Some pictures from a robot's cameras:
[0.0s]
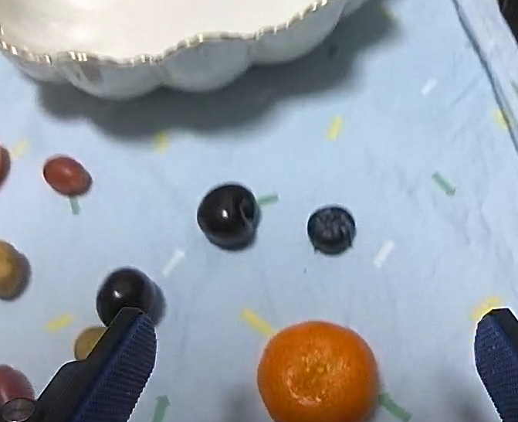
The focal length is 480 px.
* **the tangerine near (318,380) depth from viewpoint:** 15.3 cm
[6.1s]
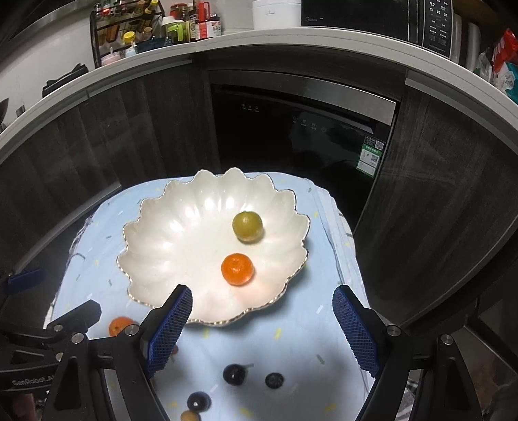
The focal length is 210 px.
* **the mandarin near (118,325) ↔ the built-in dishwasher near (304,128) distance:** 53.3 cm
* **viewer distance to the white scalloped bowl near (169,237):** 34.7 cm
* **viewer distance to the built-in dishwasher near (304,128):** 47.7 cm
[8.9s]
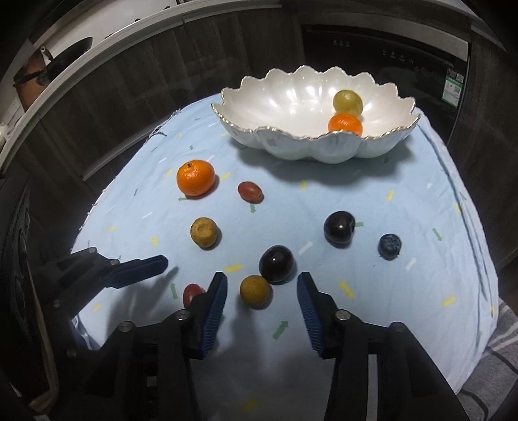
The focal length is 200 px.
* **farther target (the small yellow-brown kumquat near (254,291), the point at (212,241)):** The point at (212,241)
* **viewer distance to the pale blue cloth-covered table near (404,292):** 12.1 cm
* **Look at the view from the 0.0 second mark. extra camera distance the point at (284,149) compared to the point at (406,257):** 4.0 cm
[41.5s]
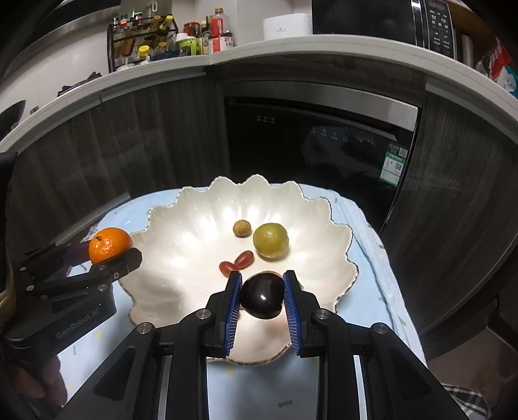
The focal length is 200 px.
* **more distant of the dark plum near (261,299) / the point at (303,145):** The point at (303,145)
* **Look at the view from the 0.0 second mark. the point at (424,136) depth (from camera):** 24.0 cm
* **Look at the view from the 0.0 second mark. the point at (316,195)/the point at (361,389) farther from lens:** The point at (316,195)
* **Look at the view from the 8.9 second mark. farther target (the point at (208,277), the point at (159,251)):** The point at (159,251)
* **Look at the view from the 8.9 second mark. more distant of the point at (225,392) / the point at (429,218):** The point at (429,218)
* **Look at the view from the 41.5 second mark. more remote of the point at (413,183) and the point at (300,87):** The point at (300,87)
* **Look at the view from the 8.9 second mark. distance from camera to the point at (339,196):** 18.8 cm
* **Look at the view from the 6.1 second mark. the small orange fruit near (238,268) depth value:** 27.0 cm
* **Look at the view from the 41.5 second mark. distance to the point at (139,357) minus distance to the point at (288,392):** -9.7 cm
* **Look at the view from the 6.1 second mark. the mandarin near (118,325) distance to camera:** 20.6 cm
